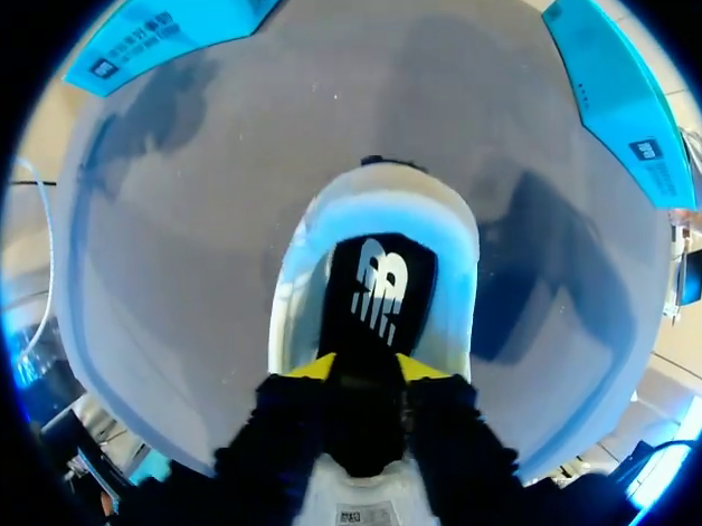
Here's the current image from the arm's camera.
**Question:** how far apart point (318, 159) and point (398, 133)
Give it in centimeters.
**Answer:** 6.5 cm

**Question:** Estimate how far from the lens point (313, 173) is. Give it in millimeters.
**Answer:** 164 mm

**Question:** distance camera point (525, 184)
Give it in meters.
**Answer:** 0.160 m

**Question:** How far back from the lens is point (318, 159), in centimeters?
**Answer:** 16.3 cm

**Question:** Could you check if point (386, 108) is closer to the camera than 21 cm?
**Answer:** yes

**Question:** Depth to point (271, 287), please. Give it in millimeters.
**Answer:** 174 mm

